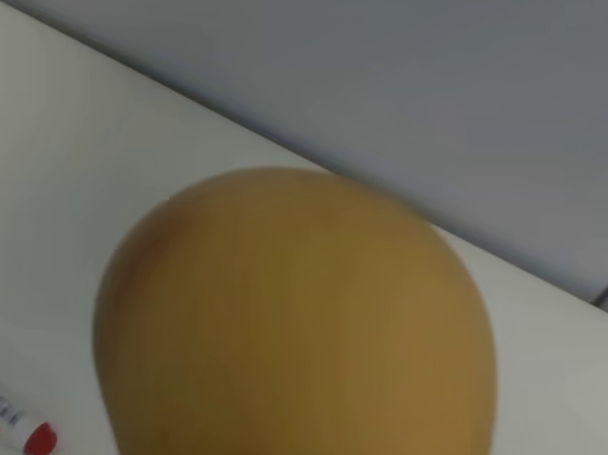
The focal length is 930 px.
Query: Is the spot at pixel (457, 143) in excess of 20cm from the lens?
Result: yes
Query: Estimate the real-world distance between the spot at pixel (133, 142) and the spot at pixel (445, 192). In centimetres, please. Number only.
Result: 16.1
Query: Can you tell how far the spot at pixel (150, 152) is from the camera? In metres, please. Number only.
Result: 0.470
